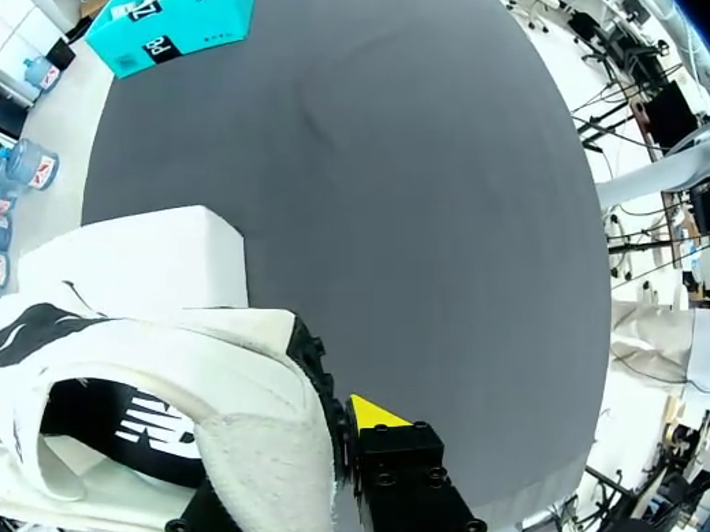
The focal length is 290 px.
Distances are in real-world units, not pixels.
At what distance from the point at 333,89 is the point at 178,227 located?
1.057 ft

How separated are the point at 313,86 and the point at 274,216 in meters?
0.222

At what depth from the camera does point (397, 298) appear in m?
0.367

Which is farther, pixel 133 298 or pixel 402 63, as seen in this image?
pixel 402 63

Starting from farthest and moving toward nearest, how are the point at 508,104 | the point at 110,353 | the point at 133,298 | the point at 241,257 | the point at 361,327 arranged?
the point at 508,104 → the point at 361,327 → the point at 241,257 → the point at 133,298 → the point at 110,353

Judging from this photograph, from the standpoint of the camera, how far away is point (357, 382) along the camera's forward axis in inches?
13.82

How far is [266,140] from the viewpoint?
14.47 inches

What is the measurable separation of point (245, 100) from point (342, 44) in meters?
0.203

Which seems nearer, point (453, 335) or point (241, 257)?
point (241, 257)

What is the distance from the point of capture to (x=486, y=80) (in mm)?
428

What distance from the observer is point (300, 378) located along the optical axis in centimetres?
8.1

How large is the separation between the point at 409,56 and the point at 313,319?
1.550 feet

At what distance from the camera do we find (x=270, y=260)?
353 millimetres

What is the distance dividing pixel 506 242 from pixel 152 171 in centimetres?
54.6

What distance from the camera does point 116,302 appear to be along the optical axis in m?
0.194

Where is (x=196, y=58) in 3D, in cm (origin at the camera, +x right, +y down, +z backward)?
(-27.6, -39.5, -37.1)

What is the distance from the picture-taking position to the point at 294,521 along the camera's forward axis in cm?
4.5

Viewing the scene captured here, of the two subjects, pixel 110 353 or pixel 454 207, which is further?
pixel 454 207

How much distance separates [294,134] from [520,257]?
14.92 inches

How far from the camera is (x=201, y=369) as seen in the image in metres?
0.065

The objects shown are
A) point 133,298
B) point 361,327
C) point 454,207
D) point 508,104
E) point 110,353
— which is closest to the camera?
point 110,353

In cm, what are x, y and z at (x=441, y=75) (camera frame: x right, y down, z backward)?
(15.9, -33.6, -41.5)

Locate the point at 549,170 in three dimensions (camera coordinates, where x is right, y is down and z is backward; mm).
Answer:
(359, -181, -423)
